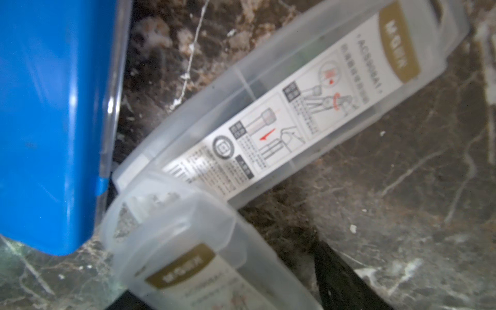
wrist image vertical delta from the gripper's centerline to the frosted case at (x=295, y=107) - up: 0.074 m
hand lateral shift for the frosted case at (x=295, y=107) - right: 0.017 m
